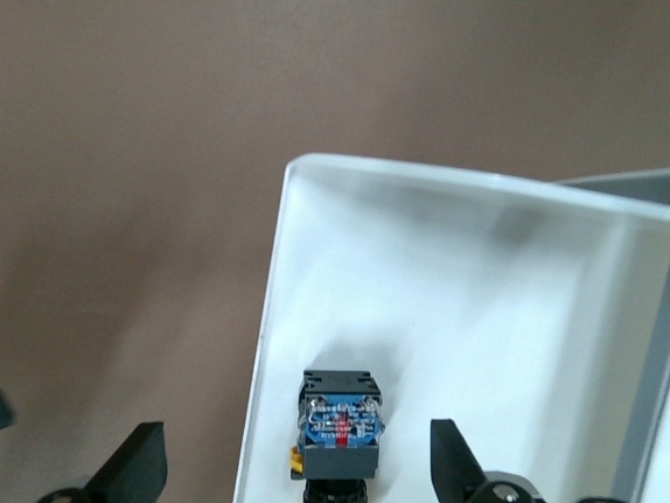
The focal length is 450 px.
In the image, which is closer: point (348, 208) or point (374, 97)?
point (348, 208)

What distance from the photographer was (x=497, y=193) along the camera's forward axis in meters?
0.162

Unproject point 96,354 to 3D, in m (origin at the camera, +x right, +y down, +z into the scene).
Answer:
(-0.217, 0.093, 0.401)

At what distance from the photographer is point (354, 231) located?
20.2 cm

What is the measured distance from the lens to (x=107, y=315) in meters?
0.399

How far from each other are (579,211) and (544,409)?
3.74 inches

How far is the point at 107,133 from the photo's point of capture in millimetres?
384

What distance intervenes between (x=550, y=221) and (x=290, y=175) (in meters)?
0.117

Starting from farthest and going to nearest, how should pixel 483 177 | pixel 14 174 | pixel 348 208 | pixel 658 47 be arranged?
pixel 658 47
pixel 14 174
pixel 348 208
pixel 483 177

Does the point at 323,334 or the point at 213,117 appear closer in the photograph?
the point at 323,334

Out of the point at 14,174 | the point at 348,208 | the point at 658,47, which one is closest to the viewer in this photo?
the point at 348,208

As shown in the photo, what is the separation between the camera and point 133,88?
38.3cm

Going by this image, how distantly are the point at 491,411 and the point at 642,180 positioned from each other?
0.396 ft

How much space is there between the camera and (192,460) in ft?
1.383

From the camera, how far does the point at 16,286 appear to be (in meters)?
0.387

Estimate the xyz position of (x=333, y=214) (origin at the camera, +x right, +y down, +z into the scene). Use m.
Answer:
(-0.001, -0.016, 0.199)

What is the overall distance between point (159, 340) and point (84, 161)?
0.554ft

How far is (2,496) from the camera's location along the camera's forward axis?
1.328 ft

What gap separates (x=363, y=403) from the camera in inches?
6.99

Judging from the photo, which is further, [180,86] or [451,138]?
[451,138]

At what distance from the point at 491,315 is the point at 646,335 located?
0.060 meters

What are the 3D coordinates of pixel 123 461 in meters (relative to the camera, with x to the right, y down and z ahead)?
(-0.058, 0.057, 0.120)

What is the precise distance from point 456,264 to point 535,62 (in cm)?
30.1
